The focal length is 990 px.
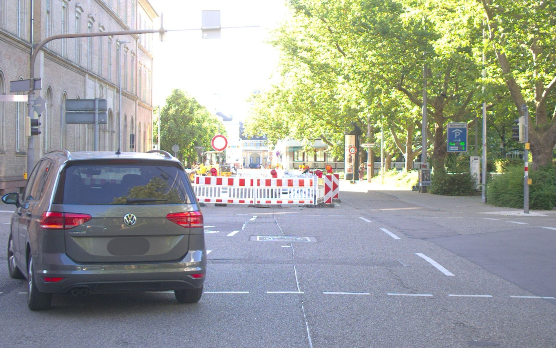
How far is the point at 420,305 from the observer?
420 inches

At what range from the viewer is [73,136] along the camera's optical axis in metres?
45.0

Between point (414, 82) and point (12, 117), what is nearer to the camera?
point (12, 117)

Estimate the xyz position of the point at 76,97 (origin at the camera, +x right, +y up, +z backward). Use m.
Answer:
(-9.04, 3.27, -44.96)

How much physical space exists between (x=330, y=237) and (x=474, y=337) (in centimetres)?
1042

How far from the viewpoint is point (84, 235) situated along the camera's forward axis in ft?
29.9

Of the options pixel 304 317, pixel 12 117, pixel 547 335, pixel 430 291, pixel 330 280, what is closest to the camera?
pixel 547 335

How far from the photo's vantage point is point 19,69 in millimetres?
35913

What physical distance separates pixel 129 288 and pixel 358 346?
2.29m

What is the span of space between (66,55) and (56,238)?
33973 mm

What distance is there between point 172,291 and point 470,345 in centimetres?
279

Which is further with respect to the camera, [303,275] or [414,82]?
[414,82]

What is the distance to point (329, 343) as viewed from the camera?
8.35 meters

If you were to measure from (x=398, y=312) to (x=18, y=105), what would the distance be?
2816 cm

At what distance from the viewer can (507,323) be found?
9429 mm

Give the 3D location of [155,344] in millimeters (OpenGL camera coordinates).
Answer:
(-1012, -1446, -8304)

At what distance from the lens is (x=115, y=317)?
31.5 ft

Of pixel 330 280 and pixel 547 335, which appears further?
pixel 330 280

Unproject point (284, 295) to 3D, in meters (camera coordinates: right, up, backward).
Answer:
(0.09, -1.41, -11.21)

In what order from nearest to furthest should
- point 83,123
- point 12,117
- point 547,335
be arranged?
1. point 547,335
2. point 12,117
3. point 83,123

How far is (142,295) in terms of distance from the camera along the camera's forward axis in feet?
30.3

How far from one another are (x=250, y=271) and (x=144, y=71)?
5596 centimetres

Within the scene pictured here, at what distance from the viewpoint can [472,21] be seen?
32835 millimetres
